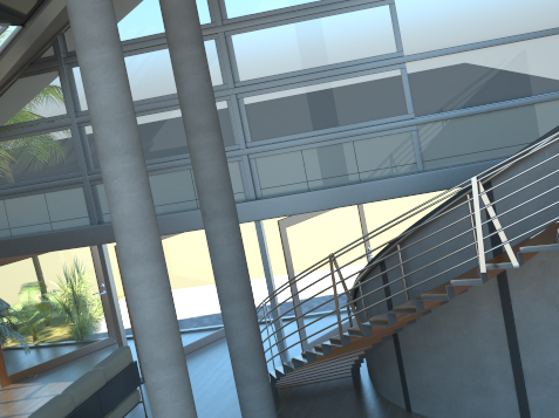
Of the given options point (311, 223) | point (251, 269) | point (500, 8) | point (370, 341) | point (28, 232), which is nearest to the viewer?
point (370, 341)

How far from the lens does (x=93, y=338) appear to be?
697 inches

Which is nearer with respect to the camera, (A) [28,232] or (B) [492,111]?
(B) [492,111]

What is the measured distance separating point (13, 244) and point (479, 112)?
7333 mm

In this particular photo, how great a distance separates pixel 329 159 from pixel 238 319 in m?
4.24

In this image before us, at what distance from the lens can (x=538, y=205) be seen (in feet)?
31.4

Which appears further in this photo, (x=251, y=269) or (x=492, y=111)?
(x=251, y=269)

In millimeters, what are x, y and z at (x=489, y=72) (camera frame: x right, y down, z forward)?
(2912, -1903, 14294)

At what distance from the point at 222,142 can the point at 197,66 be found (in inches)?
33.2

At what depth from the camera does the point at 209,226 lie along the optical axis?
36.4ft

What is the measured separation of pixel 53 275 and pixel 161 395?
8680mm

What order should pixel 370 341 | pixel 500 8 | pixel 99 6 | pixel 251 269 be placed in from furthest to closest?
pixel 251 269 > pixel 500 8 > pixel 370 341 > pixel 99 6

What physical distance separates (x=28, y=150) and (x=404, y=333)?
7438 mm

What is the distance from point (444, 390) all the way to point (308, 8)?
6.08 metres

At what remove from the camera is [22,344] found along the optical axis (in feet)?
54.9

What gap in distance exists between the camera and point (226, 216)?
11.1 m

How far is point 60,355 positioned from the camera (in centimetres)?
1722

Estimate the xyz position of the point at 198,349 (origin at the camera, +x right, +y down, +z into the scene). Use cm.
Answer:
(-126, 220, 1640)

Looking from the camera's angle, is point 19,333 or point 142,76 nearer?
point 142,76

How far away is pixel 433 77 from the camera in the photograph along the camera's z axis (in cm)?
1440

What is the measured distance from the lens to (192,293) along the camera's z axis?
53.9ft

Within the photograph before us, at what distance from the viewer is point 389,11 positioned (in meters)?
14.3

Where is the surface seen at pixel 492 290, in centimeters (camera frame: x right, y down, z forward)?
(208, 80, 1005)
